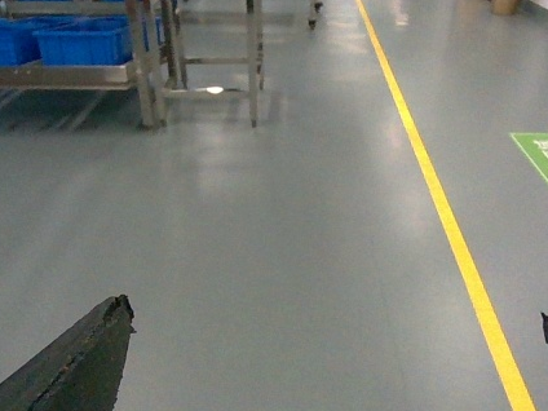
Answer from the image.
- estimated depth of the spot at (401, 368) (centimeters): 134.6
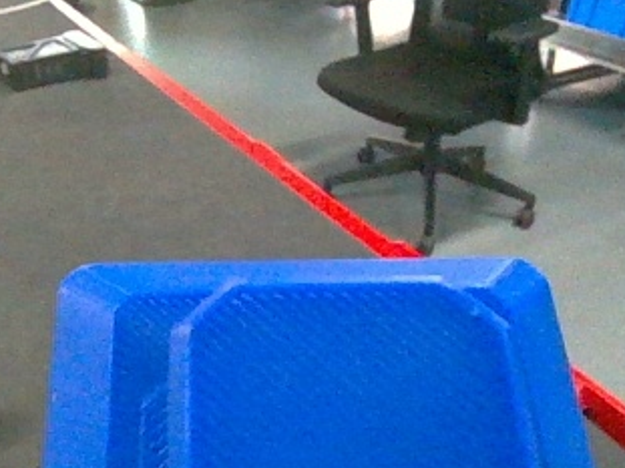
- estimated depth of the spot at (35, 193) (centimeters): 84.6
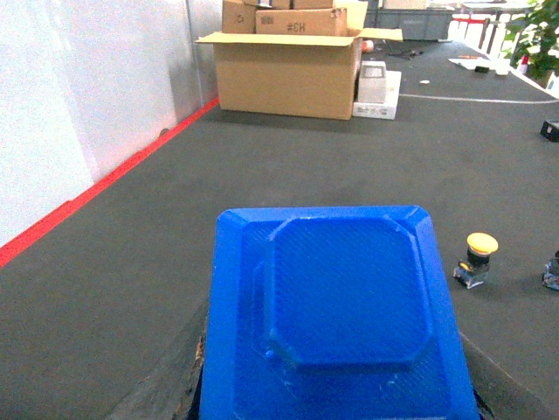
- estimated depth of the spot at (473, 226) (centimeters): 67.0
